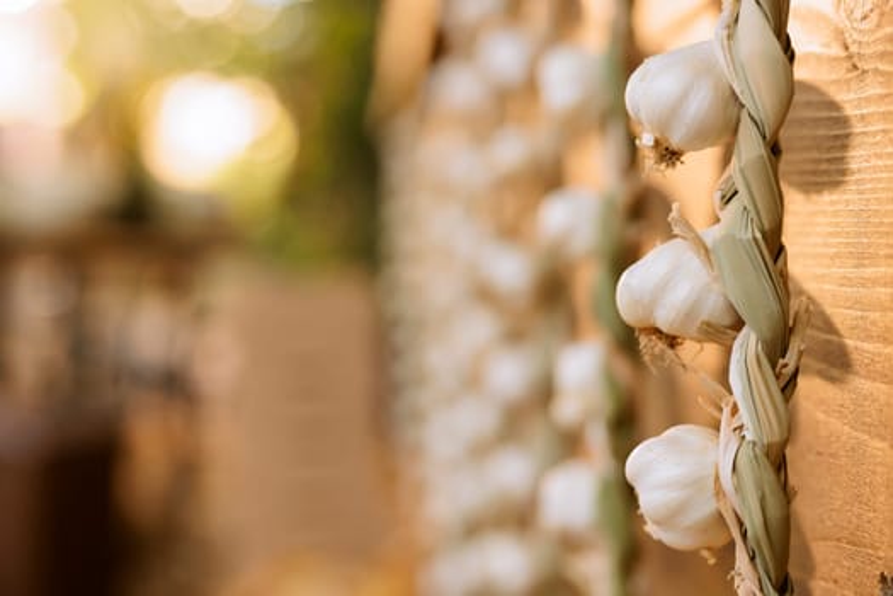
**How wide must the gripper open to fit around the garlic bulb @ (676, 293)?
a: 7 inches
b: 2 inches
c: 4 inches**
b: 2 inches

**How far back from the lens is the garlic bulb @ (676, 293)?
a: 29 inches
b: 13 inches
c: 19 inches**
a: 29 inches

